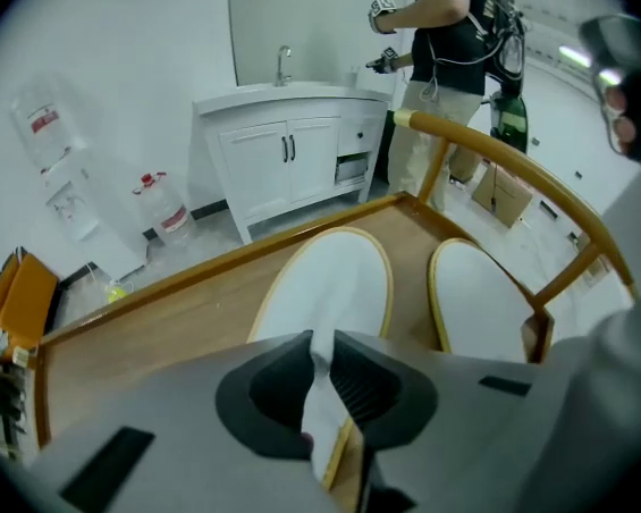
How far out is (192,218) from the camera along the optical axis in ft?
3.355

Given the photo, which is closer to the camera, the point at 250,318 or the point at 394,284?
the point at 250,318

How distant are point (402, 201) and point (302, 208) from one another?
106.0 centimetres

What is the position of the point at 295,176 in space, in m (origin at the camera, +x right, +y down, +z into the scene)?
(-0.132, -0.424, 0.843)

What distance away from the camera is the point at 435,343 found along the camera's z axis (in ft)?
0.433

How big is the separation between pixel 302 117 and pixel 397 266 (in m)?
0.781

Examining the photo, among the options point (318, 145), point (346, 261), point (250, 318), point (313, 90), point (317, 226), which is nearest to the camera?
point (250, 318)

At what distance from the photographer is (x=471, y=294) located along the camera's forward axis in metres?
0.143

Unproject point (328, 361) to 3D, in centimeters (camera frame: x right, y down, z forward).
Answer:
(0.5, 6.7, 10.1)

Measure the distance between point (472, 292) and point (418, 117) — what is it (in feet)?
0.781

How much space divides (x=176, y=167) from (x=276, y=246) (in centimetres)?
120.7

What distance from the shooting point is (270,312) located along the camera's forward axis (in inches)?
5.61

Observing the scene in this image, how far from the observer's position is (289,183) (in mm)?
858

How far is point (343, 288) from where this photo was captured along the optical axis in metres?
0.151

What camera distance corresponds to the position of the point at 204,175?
95.6 cm

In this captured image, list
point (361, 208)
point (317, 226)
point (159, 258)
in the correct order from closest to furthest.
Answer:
point (317, 226)
point (361, 208)
point (159, 258)

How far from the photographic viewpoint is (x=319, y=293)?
0.487 feet

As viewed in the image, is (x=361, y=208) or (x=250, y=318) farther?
(x=361, y=208)

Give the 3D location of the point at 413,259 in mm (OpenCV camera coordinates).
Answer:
(111, 4, 190)

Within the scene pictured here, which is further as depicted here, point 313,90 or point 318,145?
point 318,145

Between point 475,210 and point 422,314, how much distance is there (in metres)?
2.067

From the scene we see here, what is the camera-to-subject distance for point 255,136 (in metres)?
0.586

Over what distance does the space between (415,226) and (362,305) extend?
0.154 meters
